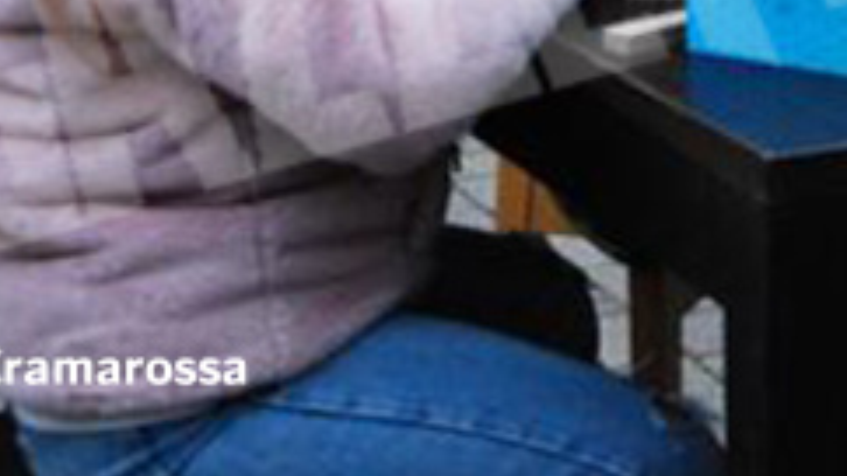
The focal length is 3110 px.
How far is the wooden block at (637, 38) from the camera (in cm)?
272.0
